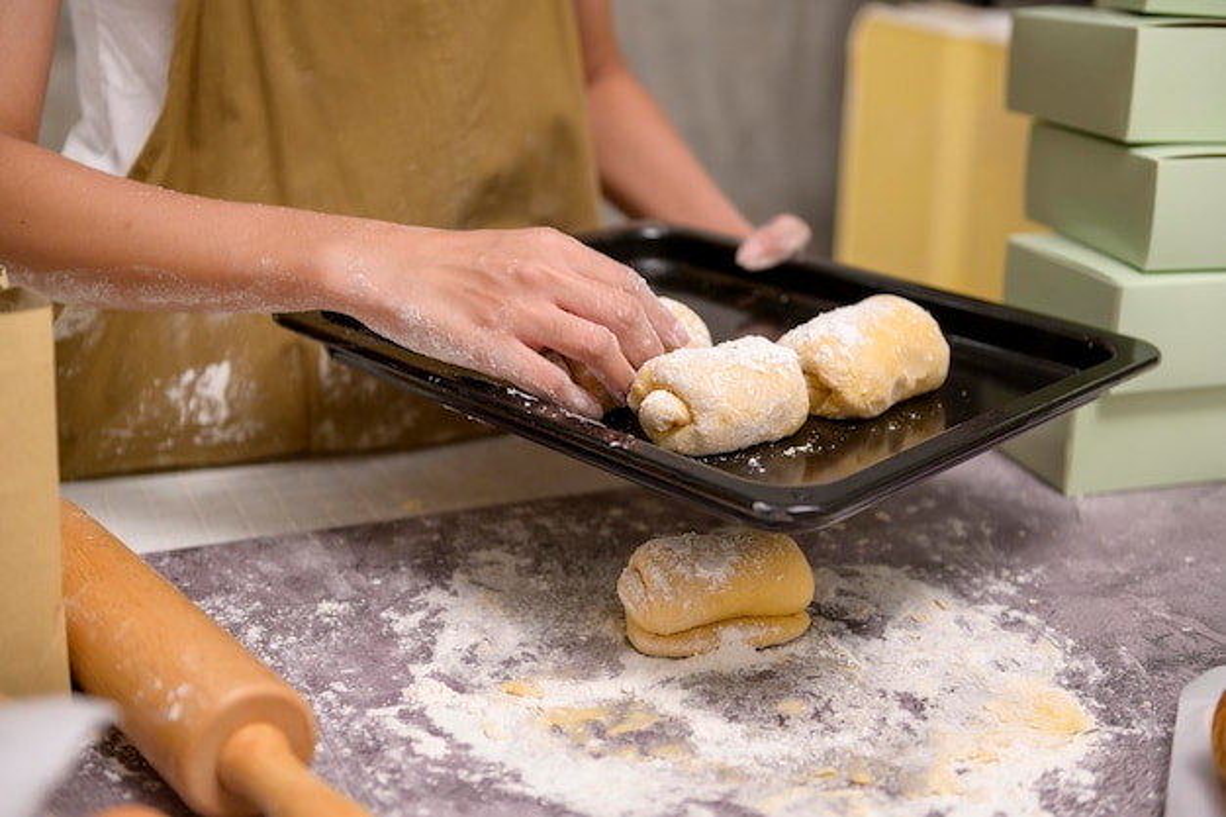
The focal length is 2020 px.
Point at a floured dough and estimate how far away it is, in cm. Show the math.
Location: (715, 590)
Opposite edges: (621, 602), (811, 580)
Size in pixels = sqrt((811 - 621)**2 + (602 - 580)**2) = 191 px
Real size ~ 8.6 cm
Depth = focal length * real size / size in pixels = 2020 * 8.6 / 191 = 91.0 cm
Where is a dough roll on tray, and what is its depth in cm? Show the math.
Location: (721, 396)
Opposite edges: (631, 406), (803, 386)
Size in pixels = sqrt((803 - 631)**2 + (406 - 386)**2) = 173 px
Real size ~ 7.9 cm
Depth = focal length * real size / size in pixels = 2020 * 7.9 / 173 = 92.2 cm
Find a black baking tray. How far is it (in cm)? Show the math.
Location: (825, 451)
Opposite edges: (277, 318), (1146, 365)
Size in pixels = sqrt((1146 - 277)**2 + (365 - 318)**2) = 870 px
Real size ~ 41.9 cm
Depth = focal length * real size / size in pixels = 2020 * 41.9 / 870 = 97.3 cm
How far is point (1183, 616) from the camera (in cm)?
96.6
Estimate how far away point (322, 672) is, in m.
0.891
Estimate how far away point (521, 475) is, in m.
1.134
